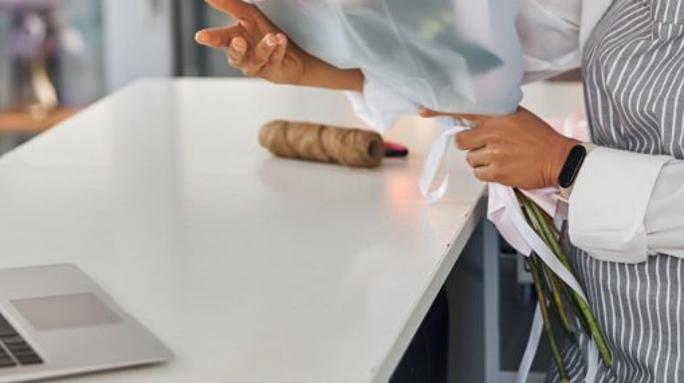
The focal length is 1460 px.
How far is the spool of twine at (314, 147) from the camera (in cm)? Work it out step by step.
Opposite edges: (257, 135), (384, 151)
True size: about 18.0 cm
Size in pixels = sqrt((384 - 257)^2 + (151 - 135)^2) = 128 px
Depth = focal length * true size / size in pixels = 1460 * 18.0 / 128 = 205.3 cm
